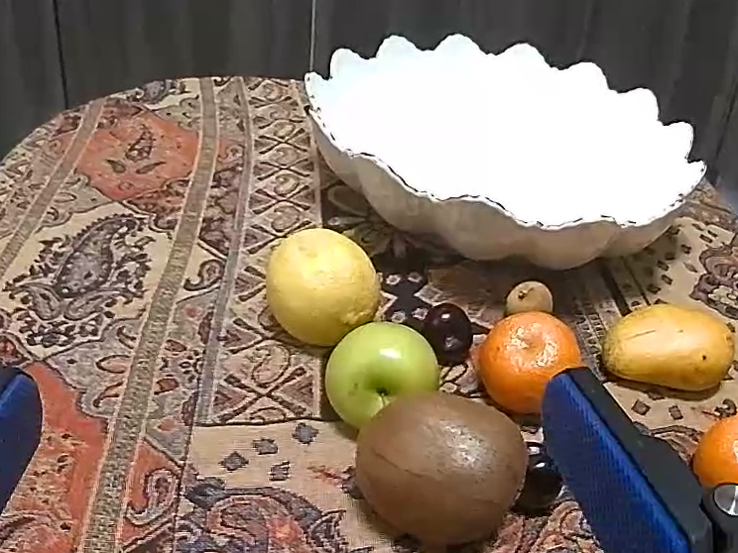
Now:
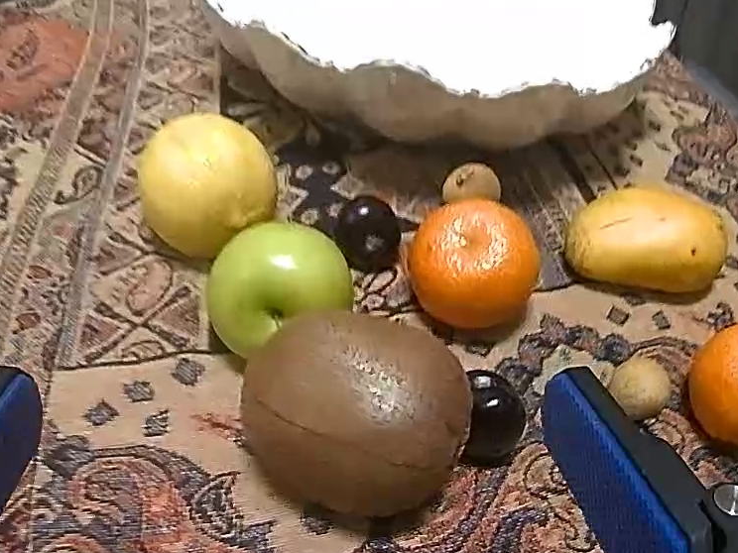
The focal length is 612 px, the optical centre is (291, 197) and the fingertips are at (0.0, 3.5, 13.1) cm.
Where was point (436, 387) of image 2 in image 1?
[506, 446]
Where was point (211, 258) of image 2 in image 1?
[328, 347]
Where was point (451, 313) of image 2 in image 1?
[511, 400]
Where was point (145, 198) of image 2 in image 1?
[273, 295]
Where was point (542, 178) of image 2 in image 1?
[587, 294]
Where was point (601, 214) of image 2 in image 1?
[633, 326]
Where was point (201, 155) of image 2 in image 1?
[326, 266]
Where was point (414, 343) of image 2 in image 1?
[489, 416]
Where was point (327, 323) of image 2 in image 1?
[424, 399]
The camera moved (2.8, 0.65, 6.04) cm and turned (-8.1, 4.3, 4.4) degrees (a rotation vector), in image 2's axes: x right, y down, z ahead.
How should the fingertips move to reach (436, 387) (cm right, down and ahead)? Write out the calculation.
Match in image 1: (506, 446)
Lens distortion: too large to triangulate
Depth ≈ 14.1 cm
Right of the camera ≈ 3.5 cm
Down from the camera ≈ 4.6 cm
Offset = (right, down, depth) - fingertips = (3.5, 4.6, 14.1) - (0.0, 3.5, 13.1) = (3.5, 1.1, 1.0) cm
Is that point where the fingertips would close? maybe
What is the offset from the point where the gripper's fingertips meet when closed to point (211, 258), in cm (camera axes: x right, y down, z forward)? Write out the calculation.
Match in image 1: (328, 347)
Lens distortion: small
Without the rotation = (328, 347) rotated by (8.1, -4.3, -4.4) degrees = (289, 256)
Disparity in x = 289 - 211 = 78 px
Pixels from centre = 289 - 291 = -2 px
Depth = (focal length * move right - pixels from centre * move ahead) / disparity = (612 * 2.8 - (-2) * 6.04) / 78 = (1713.6 - (-12.08)) / 78 = 1725.68 / 78 = 22.1 cm
Right of the camera = (x - centre x) * depth / focal length = (211 - 291) * 22.1 / 612 = -2.9 cm
Down from the camera = (y - centre y) * depth / focal length = (258 - 197) * 22.1 / 612 = 2.2 cm
Offset = (right, down, depth) - fingertips = (-2.9, 2.2, 22.1) - (0.0, 3.5, 13.1) = (-2.9, -1.3, 9.0) cm
Is that point where the fingertips would close? no
